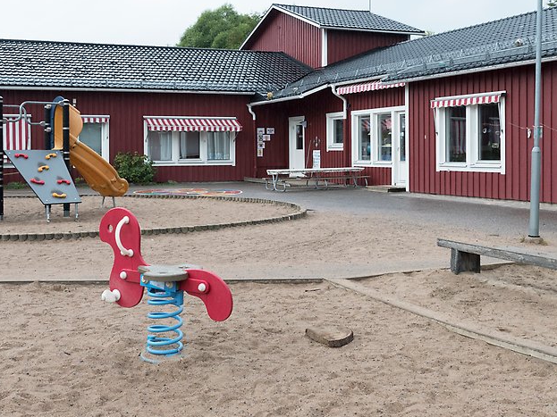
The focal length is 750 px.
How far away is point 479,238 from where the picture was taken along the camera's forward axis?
10.1 m

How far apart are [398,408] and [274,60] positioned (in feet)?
86.0

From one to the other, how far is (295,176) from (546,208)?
35.5 feet

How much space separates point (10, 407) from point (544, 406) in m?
2.82

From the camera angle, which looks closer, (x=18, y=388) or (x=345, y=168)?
(x=18, y=388)

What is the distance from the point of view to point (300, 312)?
19.8 ft

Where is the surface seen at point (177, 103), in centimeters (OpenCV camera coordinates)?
(-339, -354, 2496)

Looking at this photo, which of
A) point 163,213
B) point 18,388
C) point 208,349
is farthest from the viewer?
point 163,213

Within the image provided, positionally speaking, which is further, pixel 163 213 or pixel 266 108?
pixel 266 108

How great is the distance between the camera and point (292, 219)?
12.6 meters

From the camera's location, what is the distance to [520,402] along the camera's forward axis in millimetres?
4149

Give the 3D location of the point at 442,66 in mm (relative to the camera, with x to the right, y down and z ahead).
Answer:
(3832, -3347, 17771)

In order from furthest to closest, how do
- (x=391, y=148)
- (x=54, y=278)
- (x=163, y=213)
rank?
(x=391, y=148)
(x=163, y=213)
(x=54, y=278)

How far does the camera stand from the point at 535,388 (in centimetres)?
433

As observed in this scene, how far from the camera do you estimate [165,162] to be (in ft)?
81.7

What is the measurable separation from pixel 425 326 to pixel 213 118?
2058 centimetres

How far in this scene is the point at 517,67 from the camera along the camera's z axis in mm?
15780

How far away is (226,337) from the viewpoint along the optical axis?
5.37m

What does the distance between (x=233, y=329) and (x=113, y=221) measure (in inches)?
47.6

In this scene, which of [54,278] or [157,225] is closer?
[54,278]

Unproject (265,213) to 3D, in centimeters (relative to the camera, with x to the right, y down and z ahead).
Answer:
(-23, 9, 1357)

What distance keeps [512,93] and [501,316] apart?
11.1 meters

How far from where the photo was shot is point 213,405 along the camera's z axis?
13.6 ft
